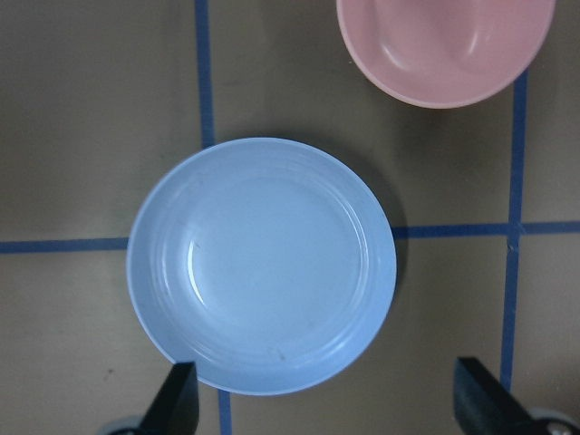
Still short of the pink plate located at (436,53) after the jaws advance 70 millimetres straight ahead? Yes.
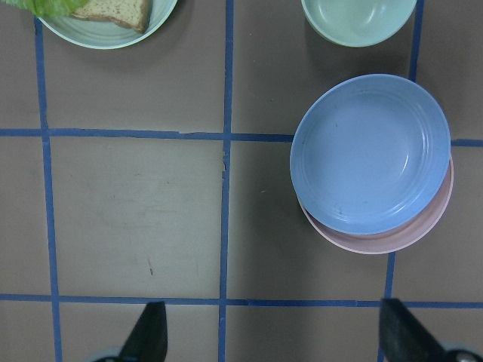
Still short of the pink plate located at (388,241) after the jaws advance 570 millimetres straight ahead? No.
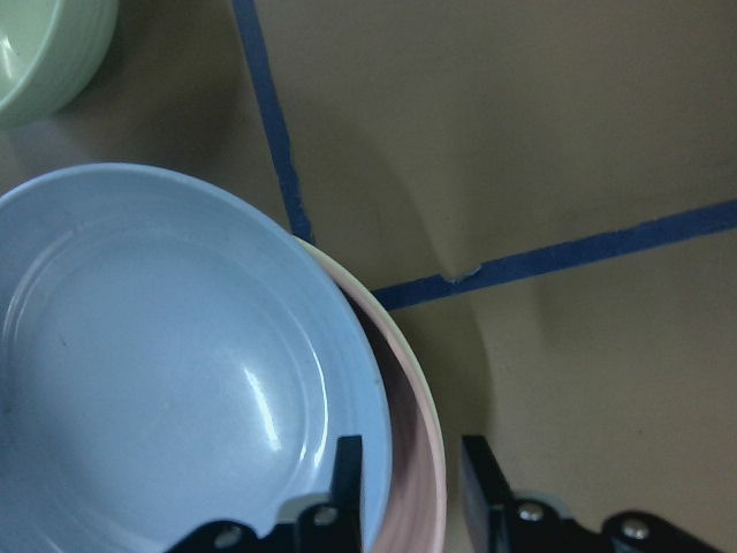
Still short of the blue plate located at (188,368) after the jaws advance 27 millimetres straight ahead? Yes.
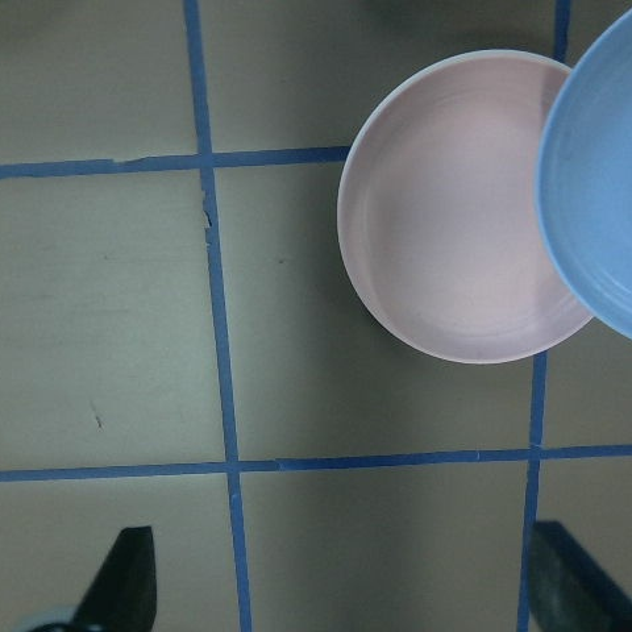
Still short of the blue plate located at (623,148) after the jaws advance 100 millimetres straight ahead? Yes.
